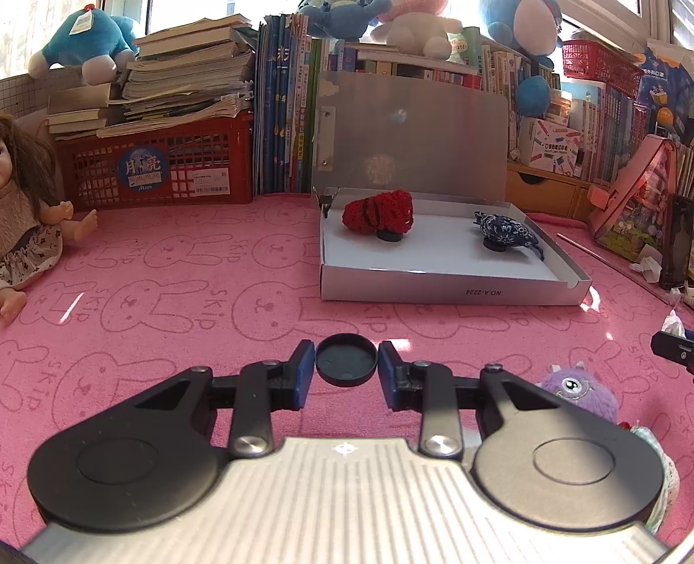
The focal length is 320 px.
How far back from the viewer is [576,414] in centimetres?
6.0

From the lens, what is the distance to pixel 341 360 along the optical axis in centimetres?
15.8

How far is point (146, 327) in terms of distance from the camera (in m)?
0.234

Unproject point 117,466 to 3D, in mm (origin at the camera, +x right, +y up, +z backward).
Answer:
(-45, -38, -43)

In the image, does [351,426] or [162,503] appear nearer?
[162,503]

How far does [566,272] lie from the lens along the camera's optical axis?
0.330 m

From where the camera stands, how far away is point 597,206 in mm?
470

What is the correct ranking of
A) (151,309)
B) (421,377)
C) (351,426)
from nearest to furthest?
(421,377) < (351,426) < (151,309)

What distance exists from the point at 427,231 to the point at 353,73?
0.883ft

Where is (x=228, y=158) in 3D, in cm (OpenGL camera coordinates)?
(-17.9, 17.3, -44.7)

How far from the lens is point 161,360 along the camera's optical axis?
208 mm

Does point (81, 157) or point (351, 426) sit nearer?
point (351, 426)

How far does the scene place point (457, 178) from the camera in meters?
0.483

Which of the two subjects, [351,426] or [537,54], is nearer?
[351,426]

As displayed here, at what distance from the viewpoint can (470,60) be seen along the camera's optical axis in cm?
45.8

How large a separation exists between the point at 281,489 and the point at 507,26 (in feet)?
2.243

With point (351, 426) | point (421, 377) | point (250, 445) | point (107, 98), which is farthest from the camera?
point (107, 98)

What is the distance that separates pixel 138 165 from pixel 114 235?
14.0cm

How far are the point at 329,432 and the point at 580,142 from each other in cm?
68.5

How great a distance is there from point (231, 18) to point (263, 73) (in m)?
0.104

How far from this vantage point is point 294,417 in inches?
7.27

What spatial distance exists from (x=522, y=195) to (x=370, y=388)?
0.500 metres

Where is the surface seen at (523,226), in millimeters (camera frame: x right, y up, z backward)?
(231, 61, -377)
